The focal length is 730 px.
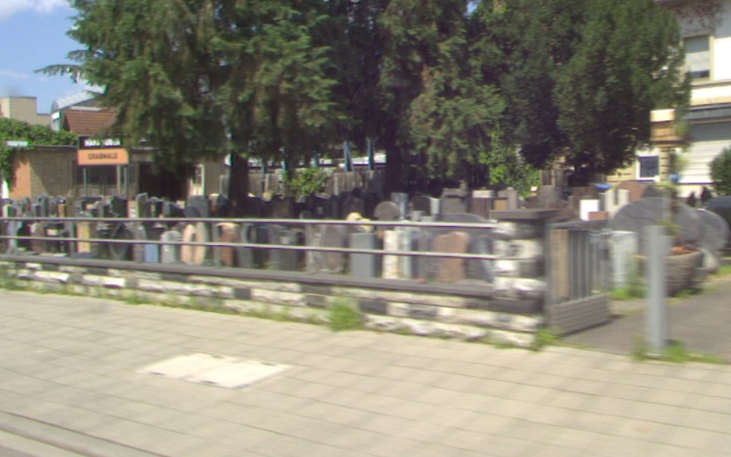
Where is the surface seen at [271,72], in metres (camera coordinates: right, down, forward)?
(-1.60, -2.63, 13.04)

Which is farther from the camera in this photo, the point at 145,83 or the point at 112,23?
the point at 112,23

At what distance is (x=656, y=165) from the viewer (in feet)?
98.6

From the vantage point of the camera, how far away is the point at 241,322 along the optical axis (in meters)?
8.06

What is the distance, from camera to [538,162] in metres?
20.0

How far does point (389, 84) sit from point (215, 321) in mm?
10273

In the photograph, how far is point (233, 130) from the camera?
44.9 feet

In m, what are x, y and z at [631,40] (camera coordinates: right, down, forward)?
(6.60, -4.49, 17.34)

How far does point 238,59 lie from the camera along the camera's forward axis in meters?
13.1

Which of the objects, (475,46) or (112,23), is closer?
(112,23)

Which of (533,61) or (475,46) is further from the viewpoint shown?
(475,46)

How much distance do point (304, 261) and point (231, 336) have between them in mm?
1834

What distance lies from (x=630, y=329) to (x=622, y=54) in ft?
35.0

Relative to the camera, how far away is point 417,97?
1802cm

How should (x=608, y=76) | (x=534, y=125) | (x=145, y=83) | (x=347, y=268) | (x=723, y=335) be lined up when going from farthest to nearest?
(x=534, y=125) > (x=608, y=76) > (x=145, y=83) > (x=347, y=268) > (x=723, y=335)

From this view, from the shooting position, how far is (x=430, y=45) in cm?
1753

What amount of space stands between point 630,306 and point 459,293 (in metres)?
2.44

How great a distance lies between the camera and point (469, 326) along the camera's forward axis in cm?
658

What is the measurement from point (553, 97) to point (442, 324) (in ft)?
38.3

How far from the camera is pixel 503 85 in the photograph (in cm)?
1721

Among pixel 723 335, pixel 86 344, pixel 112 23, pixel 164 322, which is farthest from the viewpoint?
pixel 112 23

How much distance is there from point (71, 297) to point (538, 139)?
456 inches

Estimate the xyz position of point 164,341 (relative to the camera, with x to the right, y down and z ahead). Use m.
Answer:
(-1.92, 1.04, 7.51)
